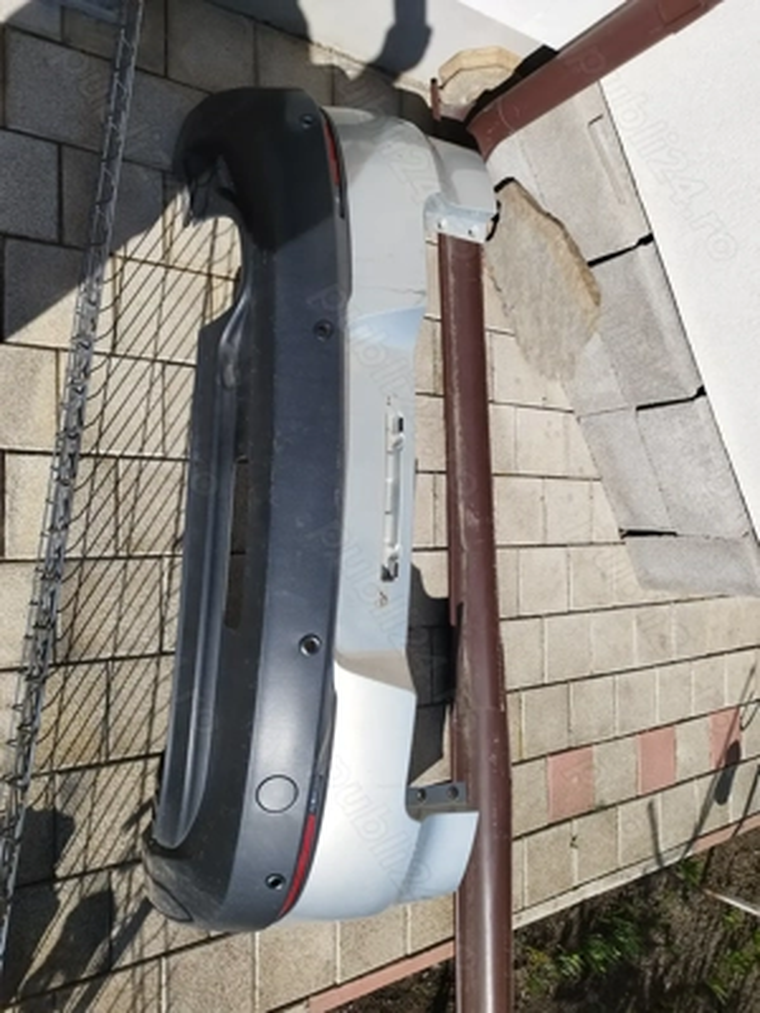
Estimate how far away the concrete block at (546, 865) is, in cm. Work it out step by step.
Opposite edges: (569, 824), (526, 905)
Physical size ~ 26.6 cm
Size in pixels = sqrt((569 - 526)**2 + (905 - 824)**2) = 92 px
Focal length ~ 700 px
Distance from the camera = focal length * physical size / size in pixels = 700 * 26.6 / 92 = 202.4 cm
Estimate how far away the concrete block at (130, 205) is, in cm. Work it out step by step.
Opposite edges: (61, 198), (163, 198)
Physical size ~ 20.8 cm
Size in pixels = 163 - 61 = 102 px
Distance from the camera = focal length * physical size / size in pixels = 700 * 20.8 / 102 = 142.7 cm
